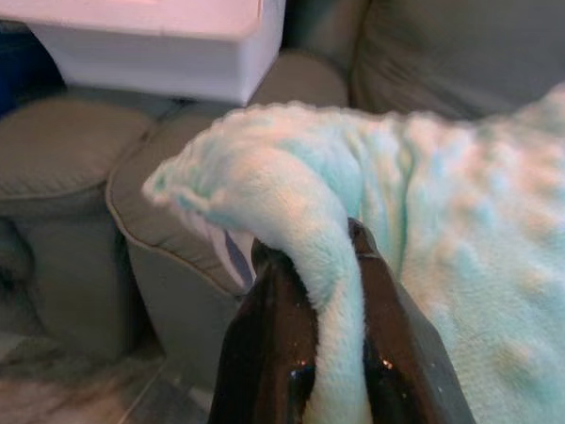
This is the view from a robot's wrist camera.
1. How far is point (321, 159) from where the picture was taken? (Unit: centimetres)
11.1
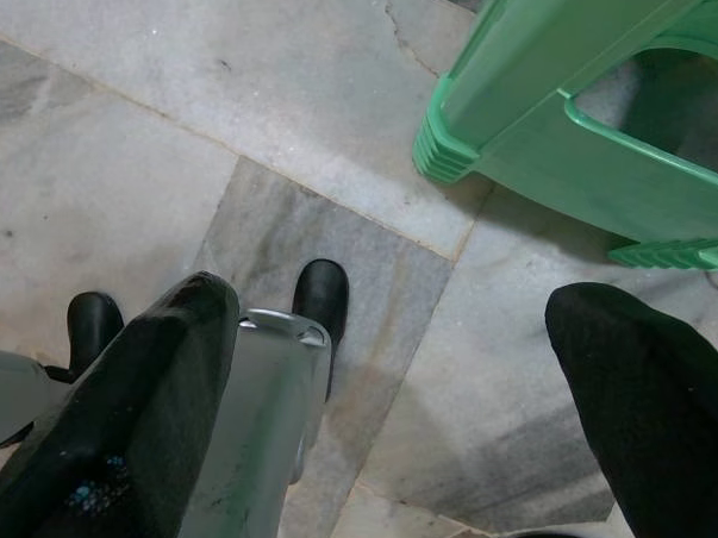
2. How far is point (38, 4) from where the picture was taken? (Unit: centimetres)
63.8
